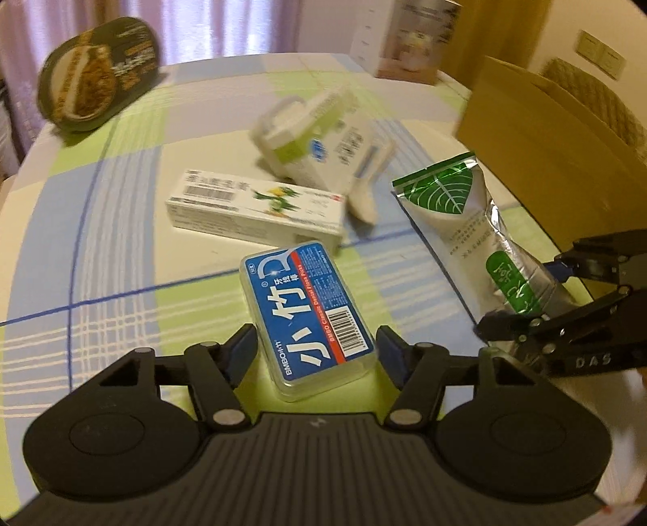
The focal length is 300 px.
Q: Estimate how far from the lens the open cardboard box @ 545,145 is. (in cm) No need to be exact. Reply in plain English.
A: Seen from the camera, the open cardboard box @ 545,145 lies at a depth of 24 cm.
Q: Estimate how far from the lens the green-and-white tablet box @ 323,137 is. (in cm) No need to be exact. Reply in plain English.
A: Seen from the camera, the green-and-white tablet box @ 323,137 lies at a depth of 22 cm.
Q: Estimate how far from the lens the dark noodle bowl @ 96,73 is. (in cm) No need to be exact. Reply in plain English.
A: Seen from the camera, the dark noodle bowl @ 96,73 lies at a depth of 24 cm.
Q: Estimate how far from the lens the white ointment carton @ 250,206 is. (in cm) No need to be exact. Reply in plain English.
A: Seen from the camera, the white ointment carton @ 250,206 lies at a depth of 20 cm.
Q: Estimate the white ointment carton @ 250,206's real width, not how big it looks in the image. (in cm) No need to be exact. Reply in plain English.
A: The span of the white ointment carton @ 250,206 from edge to edge is 5 cm.
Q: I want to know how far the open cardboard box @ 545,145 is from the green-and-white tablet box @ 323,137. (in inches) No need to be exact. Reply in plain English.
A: The distance of the open cardboard box @ 545,145 from the green-and-white tablet box @ 323,137 is about 10 in.
